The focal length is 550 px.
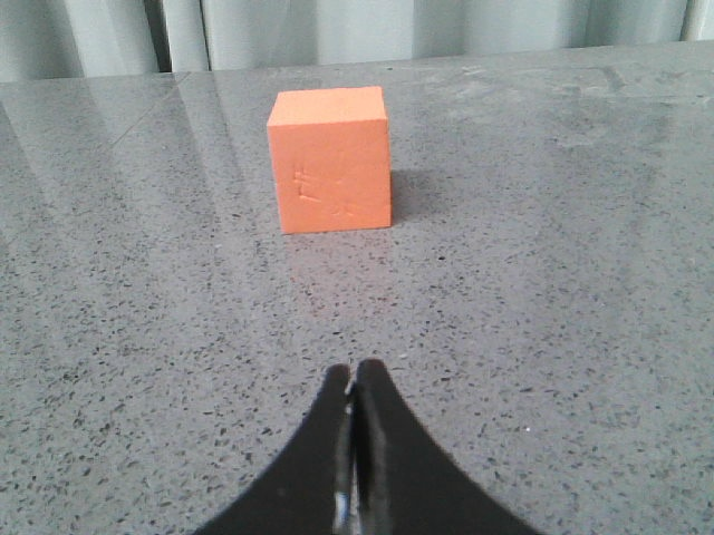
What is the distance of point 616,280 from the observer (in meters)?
0.24

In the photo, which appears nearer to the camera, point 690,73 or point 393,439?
point 393,439

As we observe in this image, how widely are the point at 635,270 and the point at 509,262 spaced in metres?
0.05

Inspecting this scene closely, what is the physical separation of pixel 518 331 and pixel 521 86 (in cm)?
34.9

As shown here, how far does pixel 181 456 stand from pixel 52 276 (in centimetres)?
14.7

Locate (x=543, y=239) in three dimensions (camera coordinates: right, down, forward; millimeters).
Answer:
(96, -8, 278)

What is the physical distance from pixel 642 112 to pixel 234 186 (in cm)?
31.1

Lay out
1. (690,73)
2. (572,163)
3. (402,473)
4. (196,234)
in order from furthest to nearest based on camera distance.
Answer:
(690,73) > (572,163) > (196,234) > (402,473)

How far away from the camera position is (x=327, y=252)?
28.1 cm

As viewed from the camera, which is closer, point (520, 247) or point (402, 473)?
point (402, 473)

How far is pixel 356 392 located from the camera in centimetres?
9.8

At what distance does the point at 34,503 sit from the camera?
0.17 meters

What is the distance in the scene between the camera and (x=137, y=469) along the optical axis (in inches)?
6.93

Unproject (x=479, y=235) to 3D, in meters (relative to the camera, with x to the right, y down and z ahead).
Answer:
(0.065, -0.010, 0.284)

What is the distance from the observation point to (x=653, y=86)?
18.66 inches

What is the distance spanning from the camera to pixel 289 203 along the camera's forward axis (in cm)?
29.0

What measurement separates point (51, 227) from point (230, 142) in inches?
5.94

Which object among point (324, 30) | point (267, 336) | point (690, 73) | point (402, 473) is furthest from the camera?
point (324, 30)

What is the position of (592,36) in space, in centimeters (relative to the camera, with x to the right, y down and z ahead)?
(26.9, -24.6, 62.4)

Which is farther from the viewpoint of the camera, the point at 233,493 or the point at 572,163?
the point at 572,163

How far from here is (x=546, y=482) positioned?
0.16 metres

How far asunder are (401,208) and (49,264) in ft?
0.62

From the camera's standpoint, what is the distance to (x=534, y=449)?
0.566ft
